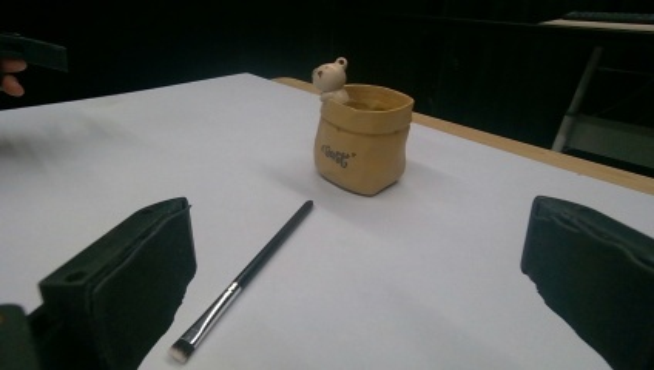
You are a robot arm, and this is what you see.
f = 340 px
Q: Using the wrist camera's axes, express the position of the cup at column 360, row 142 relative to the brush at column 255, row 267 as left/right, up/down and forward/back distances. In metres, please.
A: 0.072 right, 0.086 up, 0.058 forward
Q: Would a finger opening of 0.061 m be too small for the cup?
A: Yes.
